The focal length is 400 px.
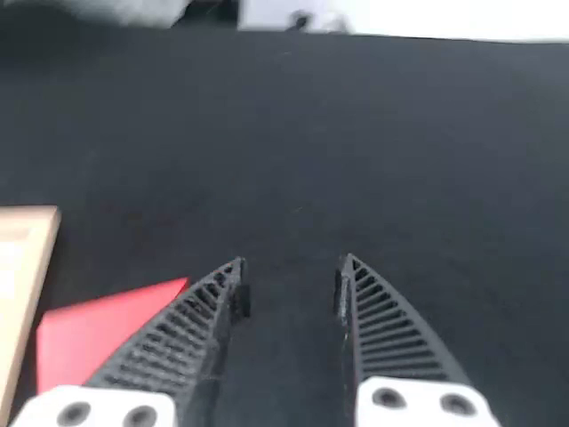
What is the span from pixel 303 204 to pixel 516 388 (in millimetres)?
146

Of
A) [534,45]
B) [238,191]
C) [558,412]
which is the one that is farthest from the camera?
[534,45]

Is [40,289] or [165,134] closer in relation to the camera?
[40,289]

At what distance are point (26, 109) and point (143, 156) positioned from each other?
0.112m

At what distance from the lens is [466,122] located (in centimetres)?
32.0

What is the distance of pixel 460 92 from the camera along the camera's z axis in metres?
0.347

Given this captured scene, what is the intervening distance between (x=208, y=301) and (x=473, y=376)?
0.145 meters

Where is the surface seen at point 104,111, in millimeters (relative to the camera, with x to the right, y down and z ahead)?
(-135, -74, 312)

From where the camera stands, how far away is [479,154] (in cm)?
29.5

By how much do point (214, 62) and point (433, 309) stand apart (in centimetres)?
27.4

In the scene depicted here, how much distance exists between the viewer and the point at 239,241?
0.238 metres

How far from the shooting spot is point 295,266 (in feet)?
0.748

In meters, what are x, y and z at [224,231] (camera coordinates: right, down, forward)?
(-0.033, 0.015, 0.242)

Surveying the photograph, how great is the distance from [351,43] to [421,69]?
7.4 cm

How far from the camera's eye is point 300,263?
0.753ft

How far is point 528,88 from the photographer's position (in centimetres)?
35.4

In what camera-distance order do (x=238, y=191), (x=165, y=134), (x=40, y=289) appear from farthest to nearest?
(x=165, y=134) → (x=238, y=191) → (x=40, y=289)

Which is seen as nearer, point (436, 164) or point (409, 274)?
point (409, 274)

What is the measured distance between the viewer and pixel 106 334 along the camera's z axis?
0.186m

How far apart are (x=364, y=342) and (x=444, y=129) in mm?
261

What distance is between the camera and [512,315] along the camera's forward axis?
0.212 m

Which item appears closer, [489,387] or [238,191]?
[489,387]

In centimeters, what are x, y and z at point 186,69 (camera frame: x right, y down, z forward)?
(-8.2, -12.0, 35.4)
